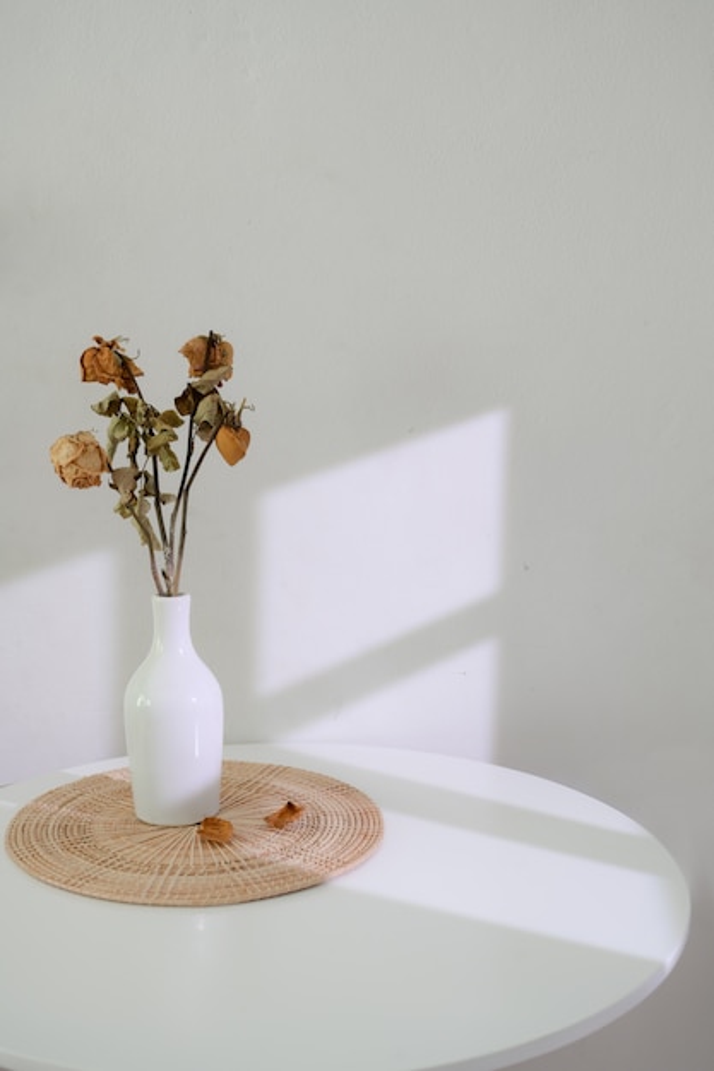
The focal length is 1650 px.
the white ceramic vase @ (173, 724) depth value - 5 feet
the dried flower bouquet @ (156, 442) camera depth - 5 feet
camera range to the point at (427, 269) - 6 feet
the point at (497, 293) or the point at (637, 904) farther away - The point at (497, 293)
the point at (23, 322) camera range - 6 feet
